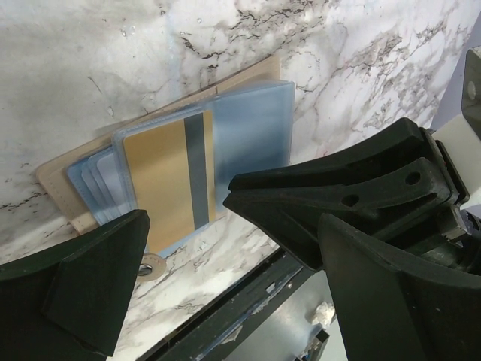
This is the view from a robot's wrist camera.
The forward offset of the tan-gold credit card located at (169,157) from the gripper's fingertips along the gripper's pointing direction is 3.5 centimetres.
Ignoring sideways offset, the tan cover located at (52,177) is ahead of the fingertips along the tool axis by 0.8 centimetres.
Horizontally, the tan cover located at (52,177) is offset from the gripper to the left.
